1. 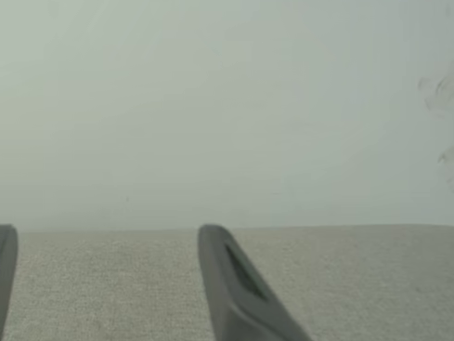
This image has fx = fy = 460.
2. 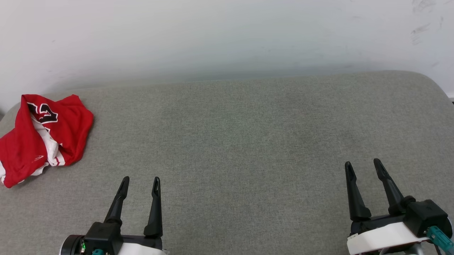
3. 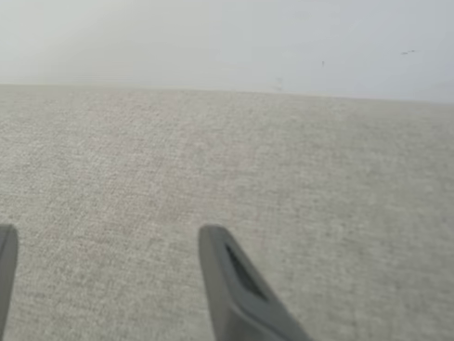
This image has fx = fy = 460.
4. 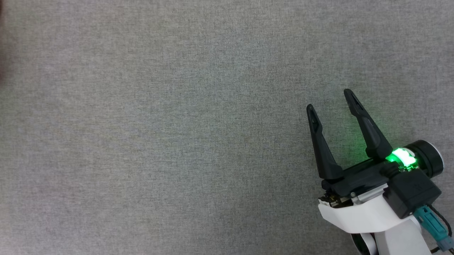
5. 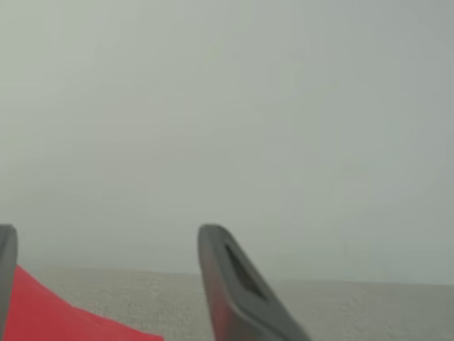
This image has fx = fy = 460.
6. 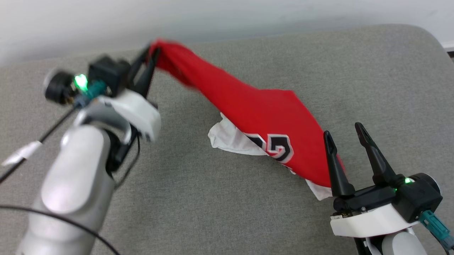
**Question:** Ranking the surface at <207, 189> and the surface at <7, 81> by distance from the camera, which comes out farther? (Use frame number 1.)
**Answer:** surface at <207, 189>

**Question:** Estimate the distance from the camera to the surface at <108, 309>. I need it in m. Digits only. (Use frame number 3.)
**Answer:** 0.136

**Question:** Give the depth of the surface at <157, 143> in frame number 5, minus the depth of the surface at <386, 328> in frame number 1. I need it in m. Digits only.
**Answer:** 0.258

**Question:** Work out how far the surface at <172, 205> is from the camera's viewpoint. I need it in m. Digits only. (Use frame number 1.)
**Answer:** 0.668

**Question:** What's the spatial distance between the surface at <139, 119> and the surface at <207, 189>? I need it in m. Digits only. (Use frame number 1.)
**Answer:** 0.141

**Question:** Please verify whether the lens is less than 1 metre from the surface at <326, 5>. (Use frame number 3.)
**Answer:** Yes

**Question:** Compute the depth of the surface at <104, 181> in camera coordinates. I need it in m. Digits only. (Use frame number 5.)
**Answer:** 0.610

